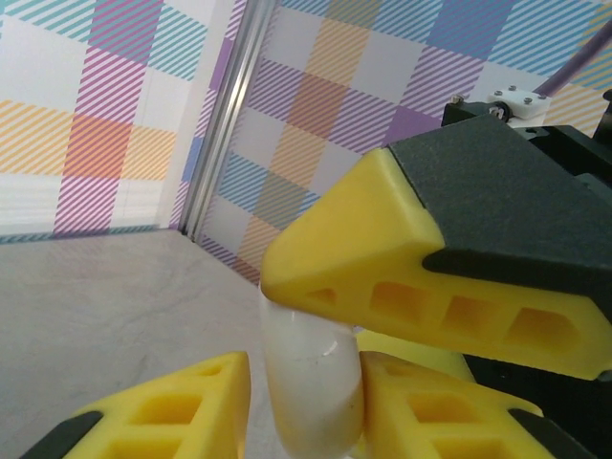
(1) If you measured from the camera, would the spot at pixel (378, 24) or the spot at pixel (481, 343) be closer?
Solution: the spot at pixel (481, 343)
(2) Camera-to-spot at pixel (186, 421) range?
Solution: 68 millimeters
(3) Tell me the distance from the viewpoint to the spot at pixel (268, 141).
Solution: 670 millimeters
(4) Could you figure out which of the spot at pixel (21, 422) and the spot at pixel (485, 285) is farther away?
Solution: the spot at pixel (21, 422)
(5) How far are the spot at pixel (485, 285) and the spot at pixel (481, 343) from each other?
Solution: 14 millimeters
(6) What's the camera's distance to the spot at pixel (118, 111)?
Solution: 538 millimeters
